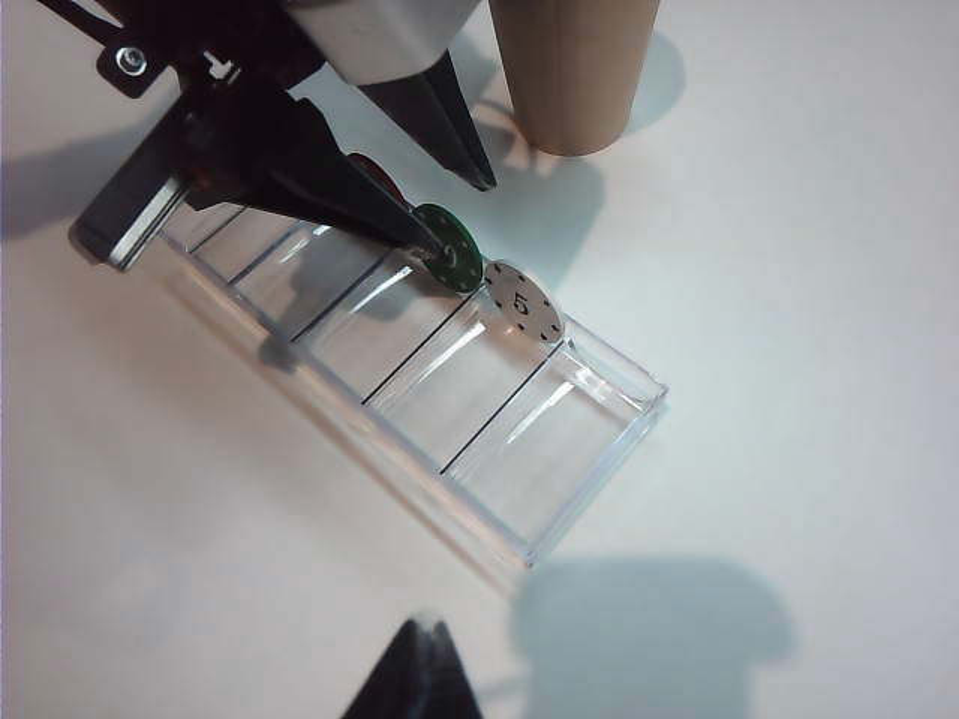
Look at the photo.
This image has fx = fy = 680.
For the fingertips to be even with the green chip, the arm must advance 184mm.
